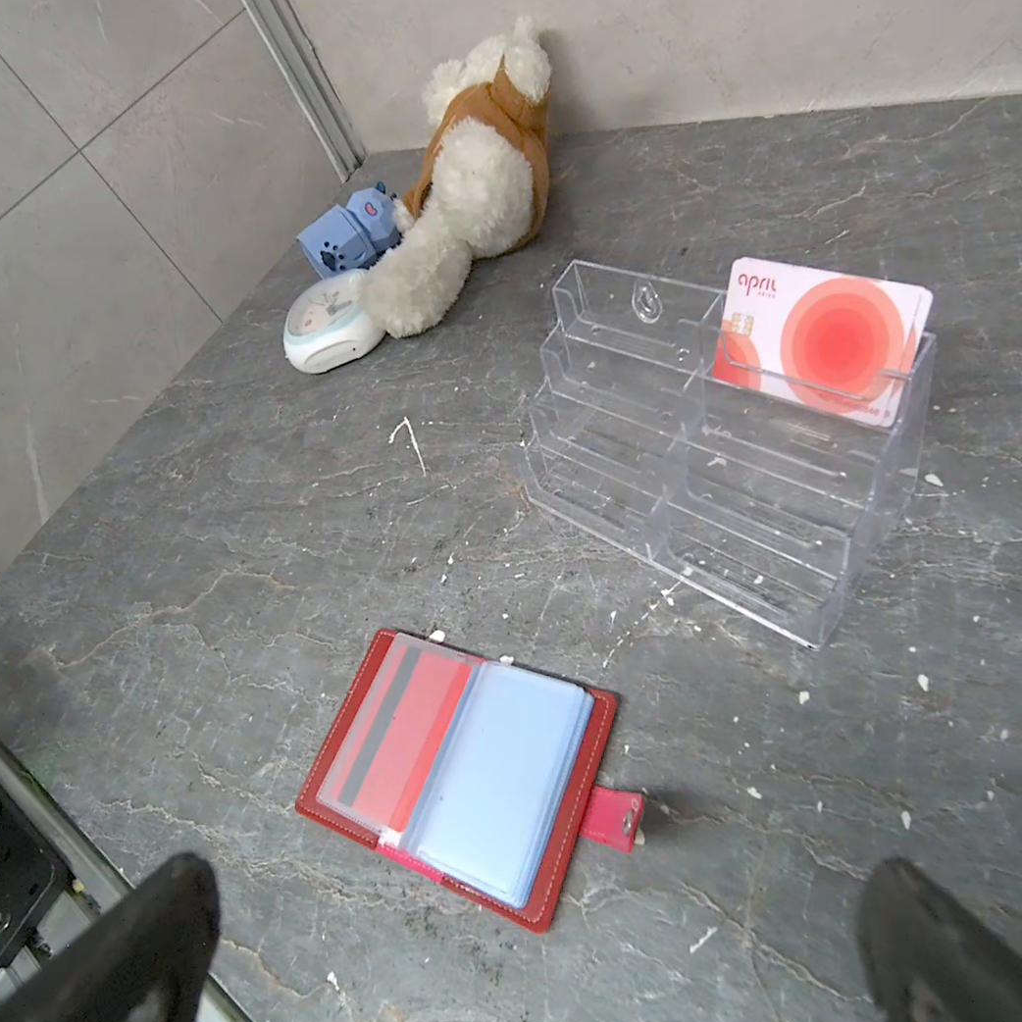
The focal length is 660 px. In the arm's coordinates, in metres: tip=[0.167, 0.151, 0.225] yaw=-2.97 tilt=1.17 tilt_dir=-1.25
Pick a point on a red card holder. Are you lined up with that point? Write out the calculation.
Red card holder: at (389, 785)
Spot straight below the gripper: (720, 1002)
Offset right in the picture ≈ -0.154 m
Offset up in the picture ≈ 0.093 m
Picture right, in the arm's axes = (cos(yaw), sin(yaw)) = (cos(-2.97), sin(-2.97)) = (-0.985, -0.171)
Picture up, in the arm's axes = (-sin(yaw), cos(yaw)) = (0.171, -0.985)
Move = offset right × picture right + offset up × picture up = -0.154 × (-0.985, -0.171) + 0.093 × (0.171, -0.985) = (0.168, -0.065) m
Target = tip + move = (0.167, 0.151) + (0.168, -0.065) = (0.335, 0.086) m
Length of the move = √(0.168² + (-0.065)²) = 0.180 m
Lined up (within 0.02 m)? 0.180 ≥ 0.02, so no
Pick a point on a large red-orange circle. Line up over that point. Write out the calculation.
Large red-orange circle: at (847, 323)
Spot straight below the gripper: (720, 1002)
Offset right in the picture ≈ 0.106 m
Offset up in the picture ≈ 0.218 m
Picture right, in the arm's axes = (cos(yaw), sin(yaw)) = (cos(-2.97), sin(-2.97)) = (-0.985, -0.171)
Picture up, in the arm's axes = (-sin(yaw), cos(yaw)) = (0.171, -0.985)
Move = offset right × picture right + offset up × picture up = 0.106 × (-0.985, -0.171) + 0.218 × (0.171, -0.985) = (-0.067, -0.233) m
Target = tip + move = (0.167, 0.151) + (-0.067, -0.233) = (0.100, -0.082) m
Length of the move = √((-0.067)² + (-0.233)²) = 0.242 m
Lined up to begin with (within 0.02 m)? 0.242 ≥ 0.02, so no
